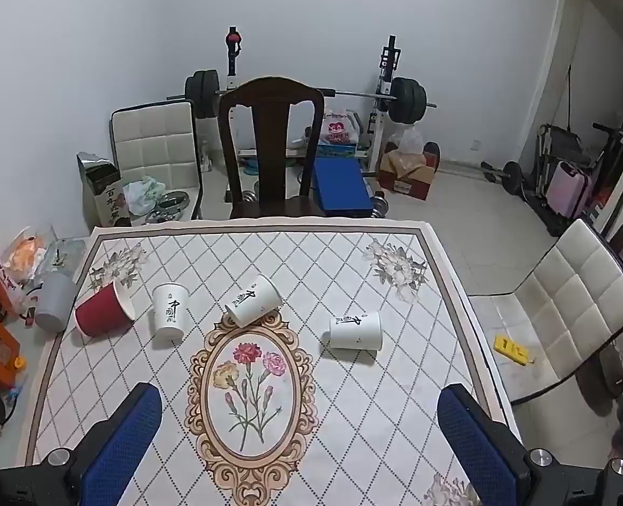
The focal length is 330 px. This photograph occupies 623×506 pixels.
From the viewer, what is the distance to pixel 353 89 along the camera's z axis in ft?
7.391

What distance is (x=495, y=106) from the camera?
7.848 ft

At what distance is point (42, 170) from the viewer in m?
0.793

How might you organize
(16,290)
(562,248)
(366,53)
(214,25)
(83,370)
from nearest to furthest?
(83,370), (16,290), (562,248), (214,25), (366,53)

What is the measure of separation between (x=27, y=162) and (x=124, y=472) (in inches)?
42.79

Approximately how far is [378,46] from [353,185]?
112.5cm

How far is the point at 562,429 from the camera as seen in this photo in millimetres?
1086

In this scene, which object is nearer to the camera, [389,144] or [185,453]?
[185,453]

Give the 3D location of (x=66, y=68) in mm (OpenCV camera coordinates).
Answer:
(-863, -706, 813)

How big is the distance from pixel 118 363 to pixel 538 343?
4.158 ft

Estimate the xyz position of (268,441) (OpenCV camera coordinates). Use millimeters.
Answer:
(-66, 289, 448)

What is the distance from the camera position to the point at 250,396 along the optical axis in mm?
501

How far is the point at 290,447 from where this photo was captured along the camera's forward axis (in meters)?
0.444

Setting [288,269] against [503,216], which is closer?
[288,269]

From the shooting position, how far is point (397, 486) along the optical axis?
0.402m

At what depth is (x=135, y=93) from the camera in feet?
4.831

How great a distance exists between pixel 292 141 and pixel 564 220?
2.370 m

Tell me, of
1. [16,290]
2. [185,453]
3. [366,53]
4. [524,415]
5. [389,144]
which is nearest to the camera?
[185,453]

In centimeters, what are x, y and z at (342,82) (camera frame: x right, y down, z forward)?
(23.3, -125.8, 220.6)

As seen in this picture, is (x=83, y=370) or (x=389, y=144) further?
(x=389, y=144)

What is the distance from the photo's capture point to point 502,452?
0.066 m

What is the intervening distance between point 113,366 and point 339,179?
1.667m

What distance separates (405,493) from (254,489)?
0.764ft
